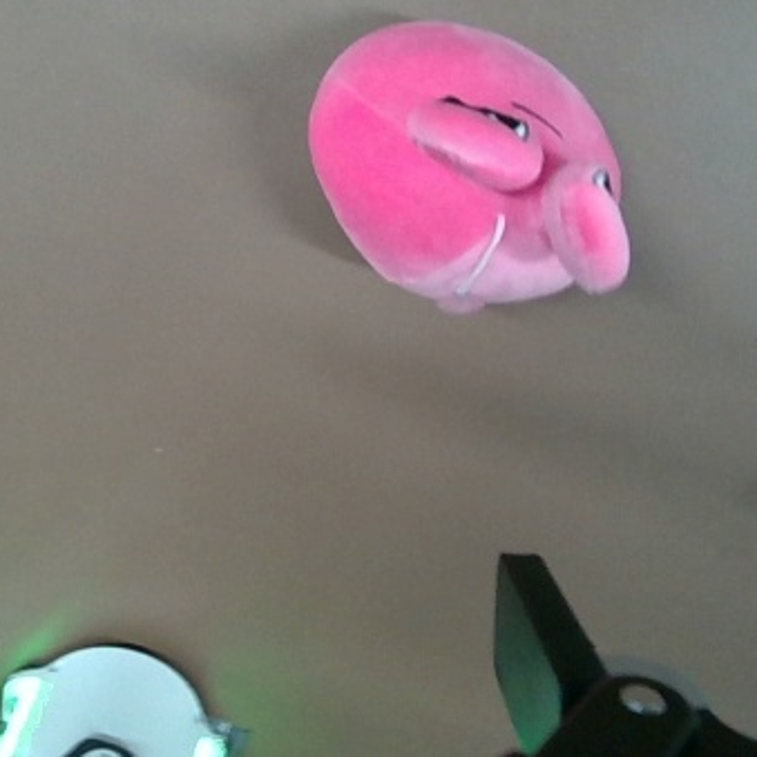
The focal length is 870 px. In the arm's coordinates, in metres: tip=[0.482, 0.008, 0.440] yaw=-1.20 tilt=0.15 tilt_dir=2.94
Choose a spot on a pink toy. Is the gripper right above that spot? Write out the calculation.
Pink toy: pixel (465, 164)
Spot straight below the gripper: (331, 240)
Offset right in the image: about 0.066 m
Offset up in the image: about 0.065 m
Image right, in the arm's axes = (cos(yaw), sin(yaw)) = (cos(-1.20), sin(-1.20)) = (0.362, -0.932)
Image up, in the arm's axes = (-sin(yaw), cos(yaw)) = (0.932, 0.362)
Move = offset right * image right + offset up * image up = 0.066 * (0.362, -0.932) + 0.065 * (0.932, 0.362) = (0.084, -0.038) m
New position = tip + move = (0.482, 0.008) + (0.084, -0.038) = (0.566, -0.030) m
Length of the move = sqrt(0.084^2 + (-0.038)^2) = 0.092 m
Lined up (within 0.02 m)? 0.092 >= 0.02, so no
